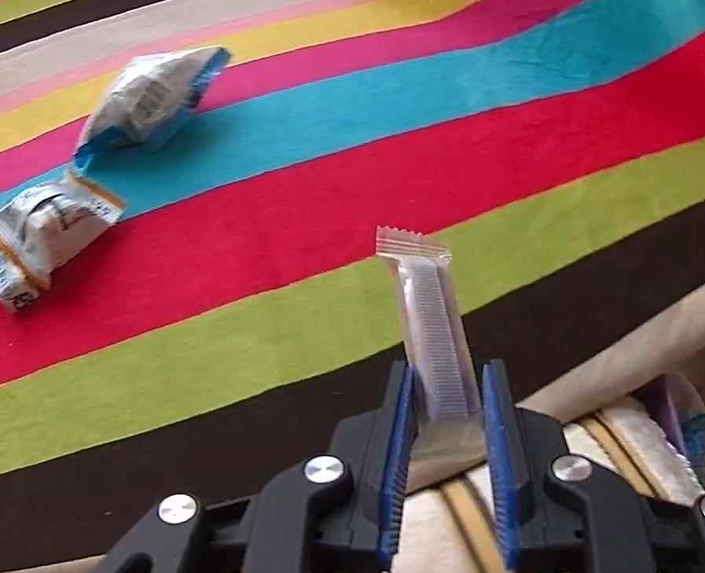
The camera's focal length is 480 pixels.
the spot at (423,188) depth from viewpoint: 23.8 cm.
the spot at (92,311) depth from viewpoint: 21.0 cm.
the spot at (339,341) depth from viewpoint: 19.9 cm.
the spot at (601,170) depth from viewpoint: 24.3 cm.
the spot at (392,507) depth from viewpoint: 7.6 cm.
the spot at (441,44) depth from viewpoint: 30.3 cm.
